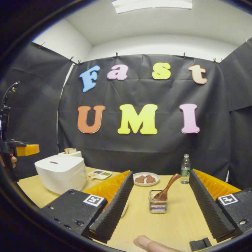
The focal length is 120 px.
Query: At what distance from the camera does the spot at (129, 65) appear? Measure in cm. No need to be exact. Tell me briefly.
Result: The camera depth at the spot at (129, 65) is 110 centimetres.
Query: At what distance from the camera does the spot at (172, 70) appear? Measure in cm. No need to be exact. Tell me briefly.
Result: The camera depth at the spot at (172, 70) is 99 centimetres.
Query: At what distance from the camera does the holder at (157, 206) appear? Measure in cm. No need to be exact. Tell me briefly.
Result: The camera depth at the holder at (157, 206) is 32 centimetres.
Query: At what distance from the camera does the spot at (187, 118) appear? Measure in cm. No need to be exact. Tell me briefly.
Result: The camera depth at the spot at (187, 118) is 89 centimetres.
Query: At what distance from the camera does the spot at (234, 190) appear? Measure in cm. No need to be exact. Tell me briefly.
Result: The camera depth at the spot at (234, 190) is 5 centimetres.
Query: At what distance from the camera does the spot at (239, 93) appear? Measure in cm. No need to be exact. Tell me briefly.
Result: The camera depth at the spot at (239, 93) is 58 centimetres.
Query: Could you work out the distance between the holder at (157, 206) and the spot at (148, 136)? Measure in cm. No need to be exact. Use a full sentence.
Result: Measured in 3D, the distance from the holder at (157, 206) to the spot at (148, 136) is 70 centimetres.
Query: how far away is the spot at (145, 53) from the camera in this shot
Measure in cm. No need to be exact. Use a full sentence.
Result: The spot at (145, 53) has a depth from the camera of 108 centimetres.
